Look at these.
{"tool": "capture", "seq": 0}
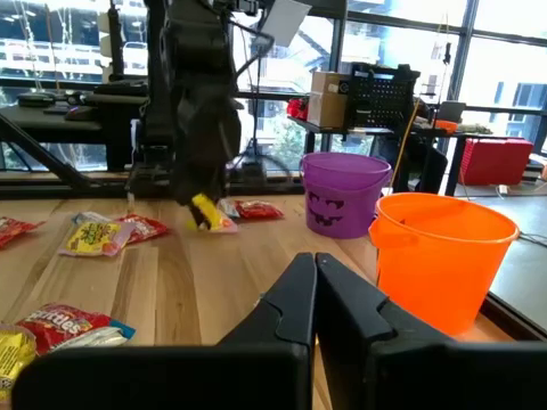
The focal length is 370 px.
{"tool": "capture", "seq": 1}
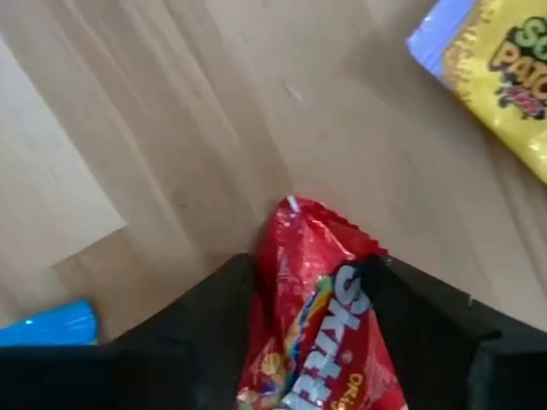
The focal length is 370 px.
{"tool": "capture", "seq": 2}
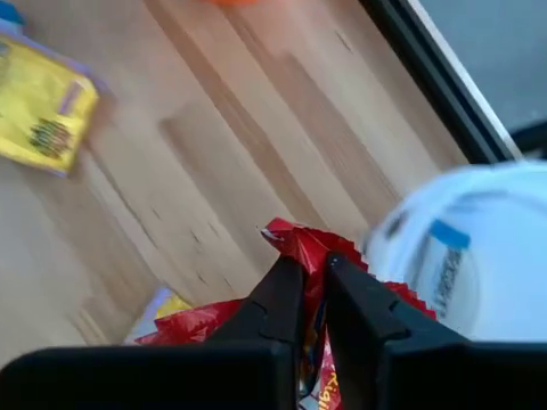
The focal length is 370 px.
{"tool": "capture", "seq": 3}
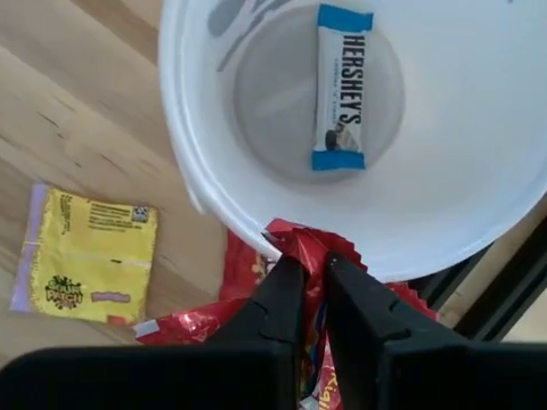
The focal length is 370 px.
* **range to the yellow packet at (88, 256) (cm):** 23
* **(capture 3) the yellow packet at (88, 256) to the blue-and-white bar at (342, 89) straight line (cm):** 19
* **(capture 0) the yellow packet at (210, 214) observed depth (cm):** 55
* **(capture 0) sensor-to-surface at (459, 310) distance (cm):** 37
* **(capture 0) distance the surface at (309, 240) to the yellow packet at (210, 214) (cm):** 16
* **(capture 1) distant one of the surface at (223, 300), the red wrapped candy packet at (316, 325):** red wrapped candy packet at (316, 325)
